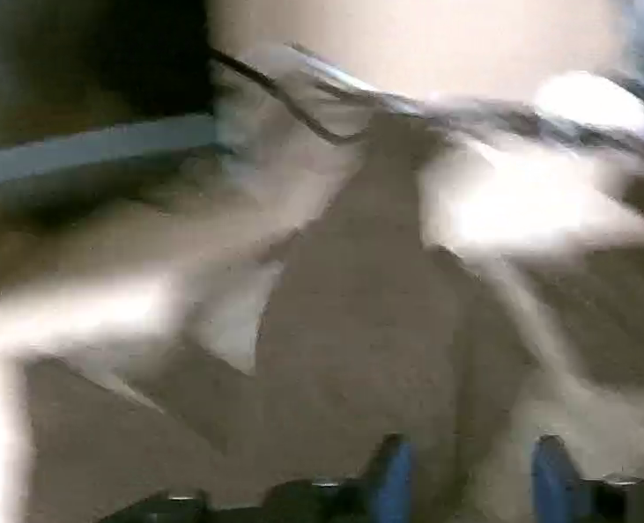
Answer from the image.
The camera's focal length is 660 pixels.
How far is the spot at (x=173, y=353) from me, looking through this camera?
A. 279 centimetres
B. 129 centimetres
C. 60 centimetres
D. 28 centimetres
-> D
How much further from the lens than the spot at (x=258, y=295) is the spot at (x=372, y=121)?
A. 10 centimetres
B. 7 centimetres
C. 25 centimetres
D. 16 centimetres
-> D
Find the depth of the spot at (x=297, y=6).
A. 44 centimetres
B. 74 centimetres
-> A
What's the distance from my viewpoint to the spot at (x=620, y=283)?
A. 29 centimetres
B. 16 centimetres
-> A
